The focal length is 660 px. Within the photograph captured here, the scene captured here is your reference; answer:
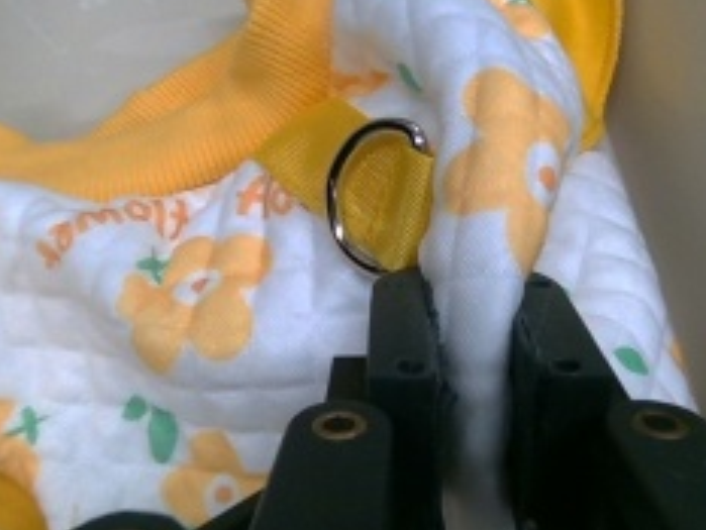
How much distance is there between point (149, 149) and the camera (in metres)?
0.143

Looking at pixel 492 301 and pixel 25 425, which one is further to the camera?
pixel 25 425

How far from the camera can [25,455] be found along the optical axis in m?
0.130

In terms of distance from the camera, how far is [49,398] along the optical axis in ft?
0.431

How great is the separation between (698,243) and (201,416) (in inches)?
4.65

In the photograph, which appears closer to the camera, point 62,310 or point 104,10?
point 62,310

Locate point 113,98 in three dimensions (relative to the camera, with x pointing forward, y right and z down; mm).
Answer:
(189, -66, -46)

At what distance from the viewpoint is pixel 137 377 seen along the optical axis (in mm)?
126

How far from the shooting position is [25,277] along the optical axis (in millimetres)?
131

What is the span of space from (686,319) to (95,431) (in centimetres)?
13.8

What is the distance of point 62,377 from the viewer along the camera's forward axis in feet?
0.432

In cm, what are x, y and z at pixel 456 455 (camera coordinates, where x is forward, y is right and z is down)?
(8.7, 1.4, 2.6)

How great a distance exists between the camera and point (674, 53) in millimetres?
148

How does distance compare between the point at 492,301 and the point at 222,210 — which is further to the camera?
the point at 222,210

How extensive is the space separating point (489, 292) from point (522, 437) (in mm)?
20

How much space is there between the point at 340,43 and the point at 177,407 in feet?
0.234

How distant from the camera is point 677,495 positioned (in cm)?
5.7

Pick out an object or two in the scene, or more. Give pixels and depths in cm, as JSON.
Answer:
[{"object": "white-and-yellow flowered garment", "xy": [210, 286], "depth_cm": 10.4}]
